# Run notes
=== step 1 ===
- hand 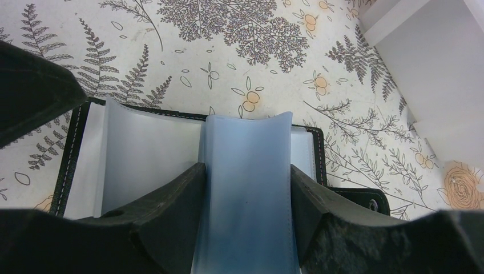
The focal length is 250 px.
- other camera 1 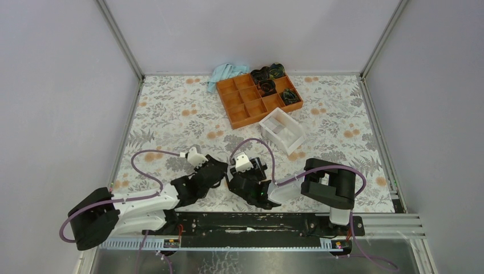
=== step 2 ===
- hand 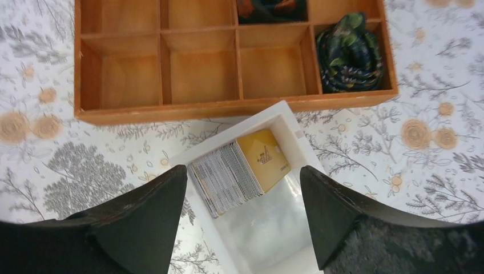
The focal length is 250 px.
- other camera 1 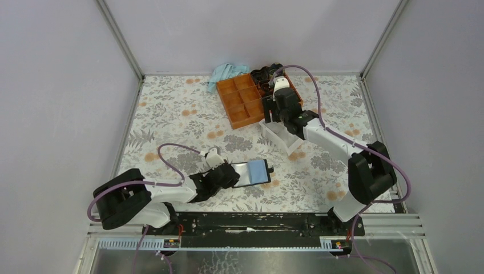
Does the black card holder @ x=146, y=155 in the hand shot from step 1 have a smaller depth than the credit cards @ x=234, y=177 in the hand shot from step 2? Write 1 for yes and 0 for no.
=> 1
